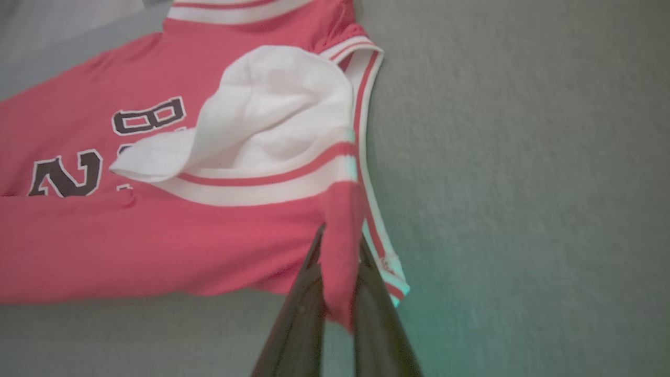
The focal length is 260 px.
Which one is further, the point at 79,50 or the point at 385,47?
the point at 79,50

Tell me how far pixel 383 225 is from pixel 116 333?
0.186m

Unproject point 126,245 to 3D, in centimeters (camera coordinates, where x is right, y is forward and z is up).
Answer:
(-12.2, 14.7, -2.1)

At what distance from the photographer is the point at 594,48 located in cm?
15.4

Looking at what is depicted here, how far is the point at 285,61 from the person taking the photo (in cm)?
14.6

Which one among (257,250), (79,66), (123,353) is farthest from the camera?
(79,66)

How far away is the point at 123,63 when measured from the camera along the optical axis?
215 mm

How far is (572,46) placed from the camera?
157mm

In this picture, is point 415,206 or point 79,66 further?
point 79,66

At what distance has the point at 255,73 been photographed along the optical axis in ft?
0.479

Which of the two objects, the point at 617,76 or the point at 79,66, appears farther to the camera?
the point at 79,66

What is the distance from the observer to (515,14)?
17.1cm

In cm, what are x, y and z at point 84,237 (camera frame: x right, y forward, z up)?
(-16.0, 15.8, -1.8)

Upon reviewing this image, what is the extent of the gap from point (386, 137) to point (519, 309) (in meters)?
0.117

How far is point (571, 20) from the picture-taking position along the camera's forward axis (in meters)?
0.164

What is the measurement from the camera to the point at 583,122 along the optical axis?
0.467 ft

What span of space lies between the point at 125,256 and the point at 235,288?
0.068 m

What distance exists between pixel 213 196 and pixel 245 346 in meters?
0.089

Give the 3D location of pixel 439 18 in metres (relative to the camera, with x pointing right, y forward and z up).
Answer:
(0.075, 0.182, 0.138)

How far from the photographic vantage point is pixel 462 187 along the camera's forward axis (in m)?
0.144

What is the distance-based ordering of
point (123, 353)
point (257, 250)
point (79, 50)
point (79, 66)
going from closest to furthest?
point (257, 250)
point (123, 353)
point (79, 66)
point (79, 50)

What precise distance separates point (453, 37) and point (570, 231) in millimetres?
143

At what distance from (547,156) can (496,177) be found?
3.1 cm
